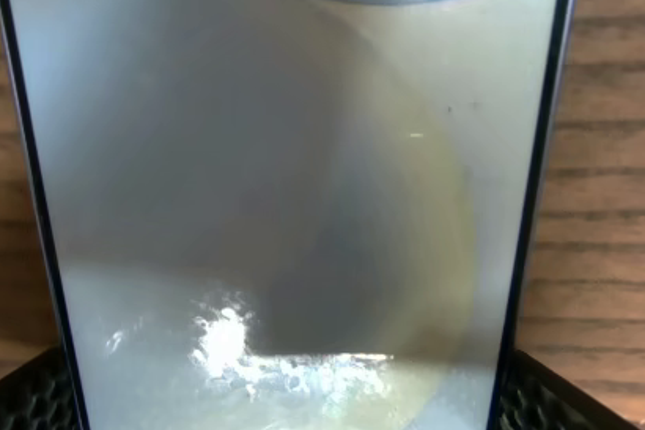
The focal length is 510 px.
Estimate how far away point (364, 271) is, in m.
0.082
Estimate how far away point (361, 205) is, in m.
0.079
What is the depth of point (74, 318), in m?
0.086
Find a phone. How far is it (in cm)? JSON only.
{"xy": [283, 68], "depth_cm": 7.2}
